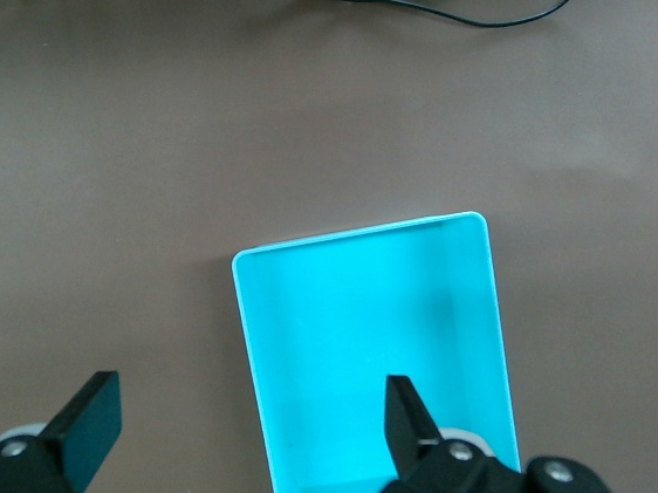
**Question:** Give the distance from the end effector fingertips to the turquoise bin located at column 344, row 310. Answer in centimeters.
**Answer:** about 37.1 centimeters

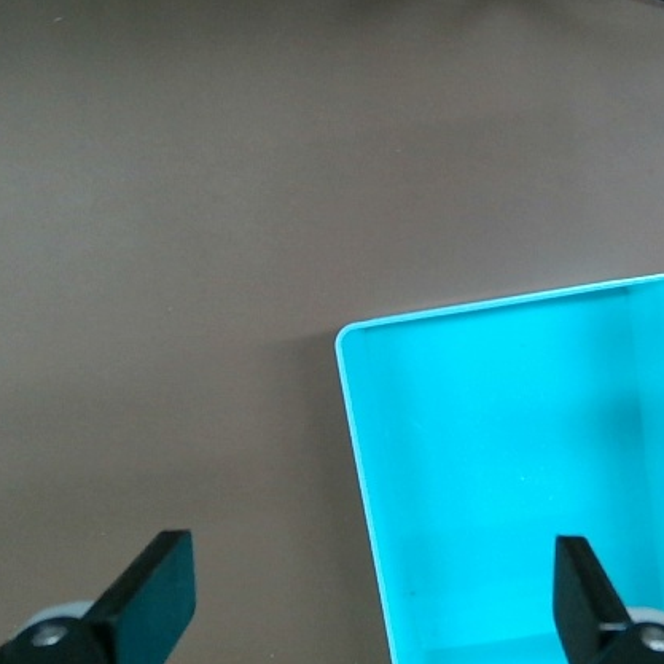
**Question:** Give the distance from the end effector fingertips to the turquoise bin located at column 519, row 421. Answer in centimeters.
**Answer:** about 36.1 centimeters

